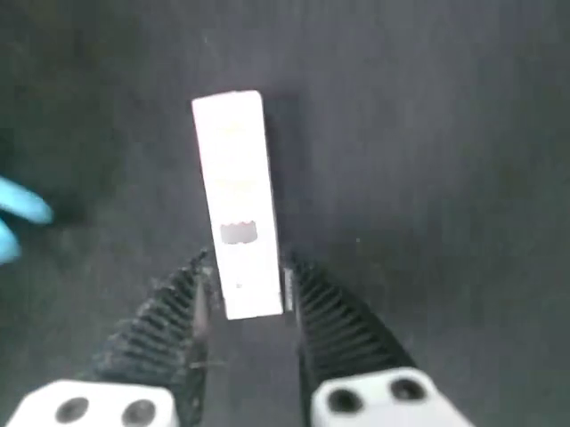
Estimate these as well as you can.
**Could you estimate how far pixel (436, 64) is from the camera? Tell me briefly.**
12.0 cm or so.

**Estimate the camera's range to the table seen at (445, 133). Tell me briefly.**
Looks like 12.7 cm.

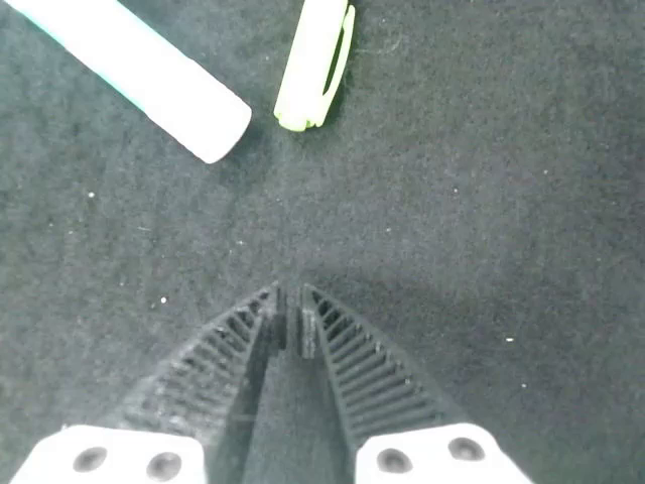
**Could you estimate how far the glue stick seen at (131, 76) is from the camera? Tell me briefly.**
13.6 cm or so.

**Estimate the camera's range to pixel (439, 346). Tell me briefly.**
Looks like 14.5 cm.

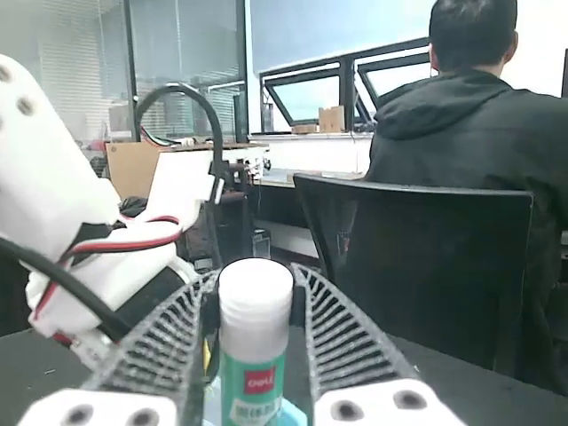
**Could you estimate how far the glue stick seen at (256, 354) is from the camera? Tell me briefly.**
12.1 cm or so.

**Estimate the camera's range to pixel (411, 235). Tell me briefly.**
Looks like 64.7 cm.

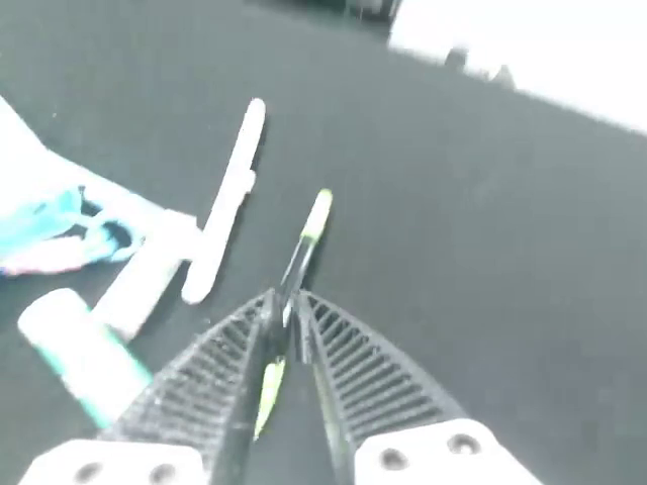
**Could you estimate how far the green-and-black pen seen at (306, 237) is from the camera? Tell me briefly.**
24.3 cm or so.

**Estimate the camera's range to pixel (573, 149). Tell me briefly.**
Looks like 35.3 cm.

